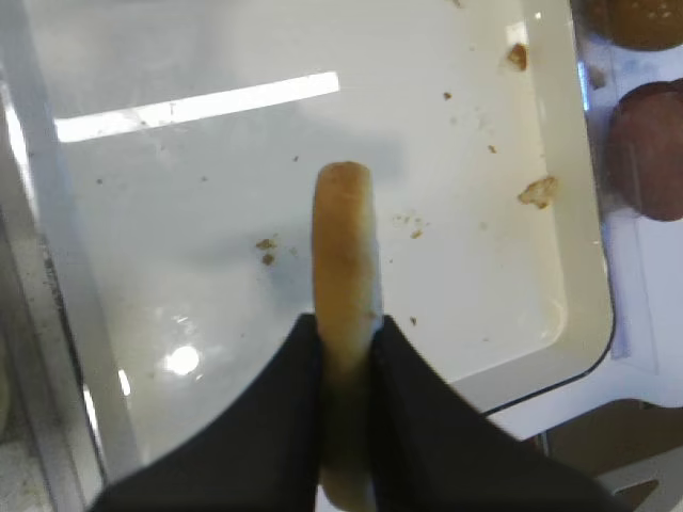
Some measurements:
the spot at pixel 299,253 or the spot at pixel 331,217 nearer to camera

spot at pixel 331,217

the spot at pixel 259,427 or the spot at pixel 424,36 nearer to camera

spot at pixel 259,427

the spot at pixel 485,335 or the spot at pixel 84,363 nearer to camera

spot at pixel 84,363

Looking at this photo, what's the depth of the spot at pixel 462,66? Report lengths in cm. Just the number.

26.7

